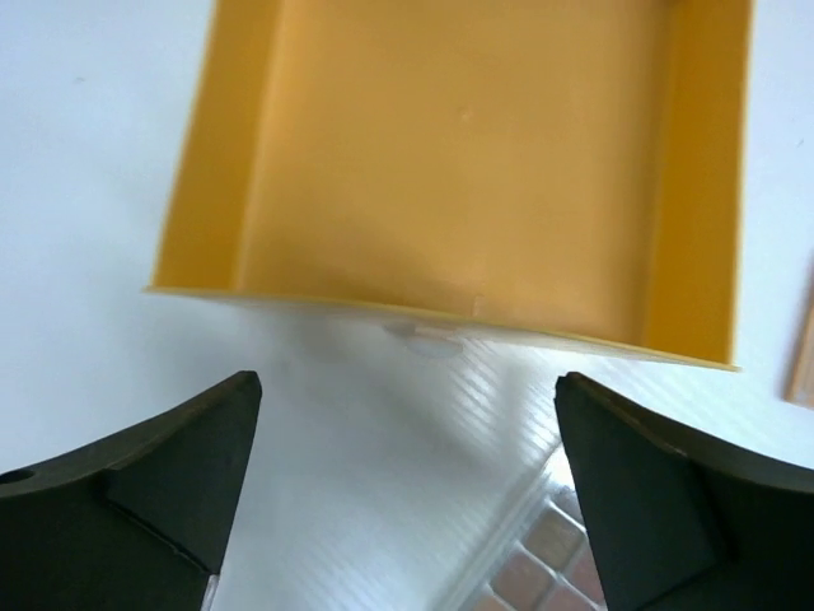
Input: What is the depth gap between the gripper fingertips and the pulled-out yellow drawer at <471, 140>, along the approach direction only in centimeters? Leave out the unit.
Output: 12.1
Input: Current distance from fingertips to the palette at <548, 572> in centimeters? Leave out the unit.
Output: 11.1
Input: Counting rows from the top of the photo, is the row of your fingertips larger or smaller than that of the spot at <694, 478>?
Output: smaller
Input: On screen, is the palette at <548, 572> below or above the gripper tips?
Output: below
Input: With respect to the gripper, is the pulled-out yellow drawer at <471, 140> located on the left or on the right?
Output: right
